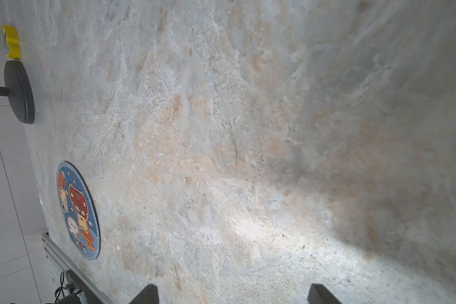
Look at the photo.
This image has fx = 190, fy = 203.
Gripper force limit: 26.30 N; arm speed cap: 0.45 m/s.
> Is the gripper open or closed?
The gripper is open.
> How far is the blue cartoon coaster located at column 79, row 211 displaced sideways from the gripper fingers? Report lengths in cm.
left: 29.8
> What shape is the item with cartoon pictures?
Round, like a disc
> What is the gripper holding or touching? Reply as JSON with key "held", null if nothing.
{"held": null}
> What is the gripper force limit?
26.30 N
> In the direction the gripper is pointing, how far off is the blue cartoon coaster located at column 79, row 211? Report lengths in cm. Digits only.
24.0
